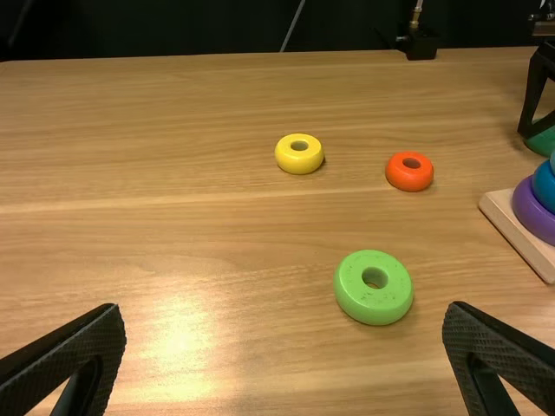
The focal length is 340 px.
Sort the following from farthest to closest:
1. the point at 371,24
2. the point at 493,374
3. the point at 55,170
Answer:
the point at 371,24, the point at 55,170, the point at 493,374

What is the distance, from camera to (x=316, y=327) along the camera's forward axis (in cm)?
22.1

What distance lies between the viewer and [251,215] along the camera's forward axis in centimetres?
29.4

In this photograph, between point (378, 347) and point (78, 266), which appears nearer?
point (378, 347)

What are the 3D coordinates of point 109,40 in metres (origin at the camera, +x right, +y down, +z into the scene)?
(-0.275, -0.268, 0.541)

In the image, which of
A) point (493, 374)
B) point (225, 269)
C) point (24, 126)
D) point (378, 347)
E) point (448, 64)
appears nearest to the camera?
point (493, 374)

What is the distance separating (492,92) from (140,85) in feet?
1.609

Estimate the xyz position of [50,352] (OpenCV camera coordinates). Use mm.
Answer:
(-43, 28, 63)

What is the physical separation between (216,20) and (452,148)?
409 mm

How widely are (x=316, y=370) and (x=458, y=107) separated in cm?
38.2

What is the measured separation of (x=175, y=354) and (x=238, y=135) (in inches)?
9.69

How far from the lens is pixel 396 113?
1.374 ft

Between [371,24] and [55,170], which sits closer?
[55,170]

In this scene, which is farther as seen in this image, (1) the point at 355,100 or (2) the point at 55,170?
(1) the point at 355,100

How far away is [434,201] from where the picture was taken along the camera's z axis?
12.04 inches

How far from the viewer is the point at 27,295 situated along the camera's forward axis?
237mm

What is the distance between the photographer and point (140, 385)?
0.639ft

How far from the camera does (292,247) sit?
0.880 ft

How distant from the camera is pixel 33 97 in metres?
0.452

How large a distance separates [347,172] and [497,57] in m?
0.424

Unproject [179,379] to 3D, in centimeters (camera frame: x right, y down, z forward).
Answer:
(-5.9, 10.1, 19.7)

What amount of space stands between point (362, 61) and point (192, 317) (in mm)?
475

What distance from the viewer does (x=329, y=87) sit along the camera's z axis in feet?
1.543
